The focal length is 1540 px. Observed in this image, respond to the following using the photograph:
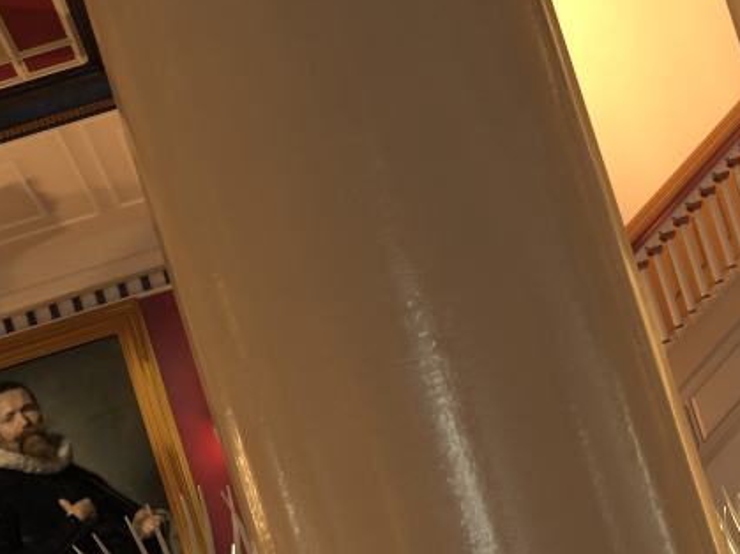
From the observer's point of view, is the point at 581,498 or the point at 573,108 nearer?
the point at 581,498

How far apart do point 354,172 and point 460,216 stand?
8 cm

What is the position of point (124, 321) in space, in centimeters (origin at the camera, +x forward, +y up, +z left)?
(1494, -45, 235)

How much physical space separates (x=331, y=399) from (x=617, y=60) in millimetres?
15316

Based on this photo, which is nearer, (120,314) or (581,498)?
(581,498)

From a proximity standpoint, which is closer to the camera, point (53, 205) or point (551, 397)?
point (551, 397)

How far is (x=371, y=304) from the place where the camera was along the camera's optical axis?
1.06 meters

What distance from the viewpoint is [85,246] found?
48.4 feet

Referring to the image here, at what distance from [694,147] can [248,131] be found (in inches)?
596

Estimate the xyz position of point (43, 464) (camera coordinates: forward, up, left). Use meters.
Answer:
(14.63, -1.80, 3.10)

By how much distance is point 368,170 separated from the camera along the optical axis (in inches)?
42.5

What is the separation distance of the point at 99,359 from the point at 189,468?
54.2 inches

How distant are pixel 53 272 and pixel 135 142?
13.7 metres

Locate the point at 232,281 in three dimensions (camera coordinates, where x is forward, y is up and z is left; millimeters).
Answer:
(1120, -5, 99)

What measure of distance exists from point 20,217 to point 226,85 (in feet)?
42.3

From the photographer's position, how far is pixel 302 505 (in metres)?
1.08

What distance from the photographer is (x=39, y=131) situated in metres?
10.7

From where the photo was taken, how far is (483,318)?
1060 millimetres

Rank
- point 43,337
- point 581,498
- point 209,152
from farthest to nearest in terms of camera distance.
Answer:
point 43,337
point 209,152
point 581,498

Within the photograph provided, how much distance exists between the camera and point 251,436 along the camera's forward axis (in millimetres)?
1122

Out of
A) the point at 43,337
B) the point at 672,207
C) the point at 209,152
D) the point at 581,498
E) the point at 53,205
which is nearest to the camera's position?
the point at 581,498

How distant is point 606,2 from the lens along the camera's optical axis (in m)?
16.1

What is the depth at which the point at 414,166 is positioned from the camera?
3.54ft
